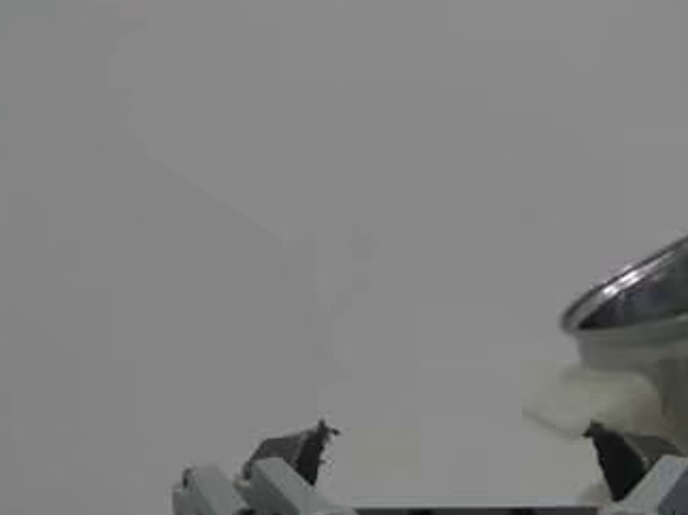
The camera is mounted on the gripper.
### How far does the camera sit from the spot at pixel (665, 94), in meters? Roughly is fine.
Around 0.67 m.

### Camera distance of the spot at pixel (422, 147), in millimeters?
The spot at pixel (422, 147) sits about 648 mm away.

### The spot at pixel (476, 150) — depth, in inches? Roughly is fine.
The camera is 26 in from the spot at pixel (476, 150).

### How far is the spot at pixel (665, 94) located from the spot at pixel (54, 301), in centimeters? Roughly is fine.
About 60 cm.

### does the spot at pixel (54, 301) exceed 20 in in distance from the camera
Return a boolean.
true

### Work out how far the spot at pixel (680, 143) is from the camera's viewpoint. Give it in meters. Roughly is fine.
It's about 0.67 m away.

